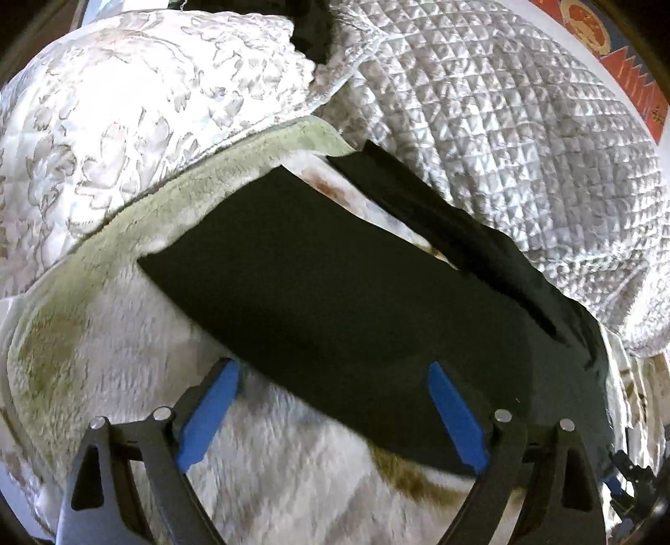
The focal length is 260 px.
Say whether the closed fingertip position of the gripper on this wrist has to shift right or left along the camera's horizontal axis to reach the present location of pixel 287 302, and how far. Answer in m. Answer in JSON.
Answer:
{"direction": "left", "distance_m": 0.023}

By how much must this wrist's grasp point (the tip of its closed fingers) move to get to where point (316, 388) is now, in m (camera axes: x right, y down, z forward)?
(-0.007, 0.013, -0.015)

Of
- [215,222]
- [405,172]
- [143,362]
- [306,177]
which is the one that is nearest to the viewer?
[143,362]

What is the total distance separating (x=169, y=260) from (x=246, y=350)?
0.222 feet

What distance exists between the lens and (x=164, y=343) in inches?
3.93

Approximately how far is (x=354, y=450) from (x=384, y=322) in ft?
0.259

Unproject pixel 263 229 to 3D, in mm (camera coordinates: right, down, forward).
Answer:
(-45, -39, 162)

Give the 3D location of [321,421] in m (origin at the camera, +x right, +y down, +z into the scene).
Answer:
(-0.004, 0.062, 0.108)

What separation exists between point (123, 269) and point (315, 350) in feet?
0.378

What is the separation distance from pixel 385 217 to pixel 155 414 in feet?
0.823

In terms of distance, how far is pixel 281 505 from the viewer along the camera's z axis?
0.076m

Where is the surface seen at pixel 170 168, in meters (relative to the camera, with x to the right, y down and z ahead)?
(-0.127, -0.095, 0.159)

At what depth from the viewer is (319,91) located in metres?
0.306

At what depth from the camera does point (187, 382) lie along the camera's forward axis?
0.094m

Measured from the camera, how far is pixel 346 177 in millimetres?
275

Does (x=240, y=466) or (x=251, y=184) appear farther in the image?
(x=251, y=184)

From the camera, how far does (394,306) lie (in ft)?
0.552

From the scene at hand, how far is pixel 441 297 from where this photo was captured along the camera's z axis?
7.62 inches

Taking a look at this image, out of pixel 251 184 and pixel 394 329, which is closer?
pixel 394 329

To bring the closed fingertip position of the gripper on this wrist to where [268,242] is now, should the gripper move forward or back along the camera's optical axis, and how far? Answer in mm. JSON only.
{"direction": "forward", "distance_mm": 27}

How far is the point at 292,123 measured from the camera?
286 millimetres

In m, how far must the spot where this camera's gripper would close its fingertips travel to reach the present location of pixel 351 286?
0.050

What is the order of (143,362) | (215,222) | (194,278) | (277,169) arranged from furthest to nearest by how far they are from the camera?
(277,169) → (215,222) → (194,278) → (143,362)

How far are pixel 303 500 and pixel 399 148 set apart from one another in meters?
0.428

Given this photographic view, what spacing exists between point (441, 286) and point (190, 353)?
0.189m

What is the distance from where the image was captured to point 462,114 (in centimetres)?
29.7

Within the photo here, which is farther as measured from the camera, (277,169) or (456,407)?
(277,169)
